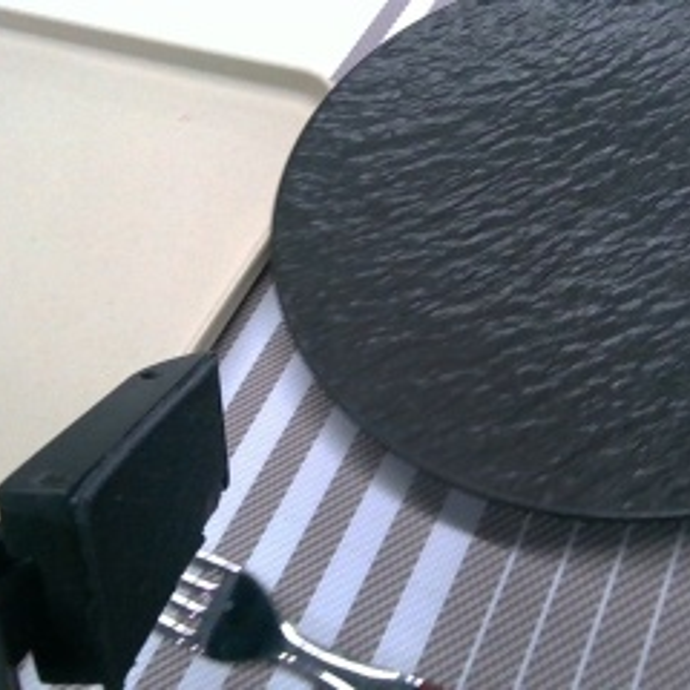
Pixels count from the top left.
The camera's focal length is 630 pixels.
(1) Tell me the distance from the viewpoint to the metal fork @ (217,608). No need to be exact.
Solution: 17 cm.
